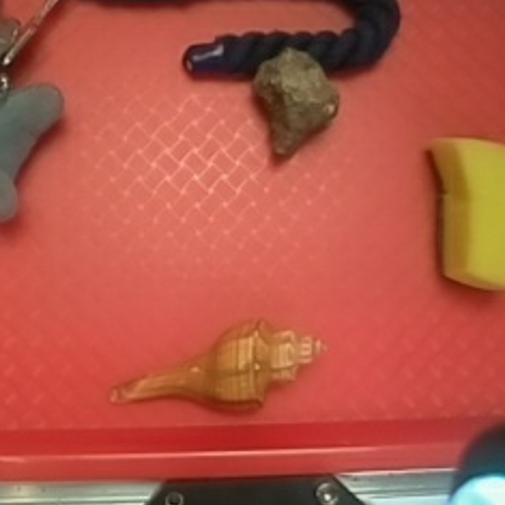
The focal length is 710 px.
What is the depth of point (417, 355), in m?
0.292
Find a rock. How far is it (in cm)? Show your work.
Location: (295, 87)
Opposite edges: (264, 62), (313, 132)
Size in the image = sqrt((313 - 264)^2 + (132 - 62)^2) = 85 px
Real size: about 3.3 cm
Depth = focal length * real size / size in the image = 710 * 3.3 / 85 = 27.6 cm
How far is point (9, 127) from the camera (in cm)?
26.5
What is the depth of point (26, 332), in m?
0.285
